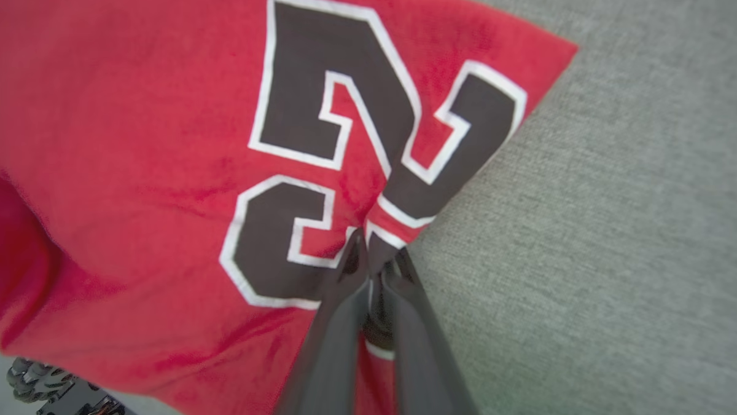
camera to the surface at x=658, y=47 distance pls
Measure in mm. Number only. 72
What distance separates the surface at x=512, y=220 from the surface at x=610, y=407? Measure in mm. Number only. 62
More than 52 mm between the camera and the surface at x=512, y=220? yes
Work out how far the surface at x=56, y=321 is from the camera's viewpoint. Measure in mm. Number only. 116
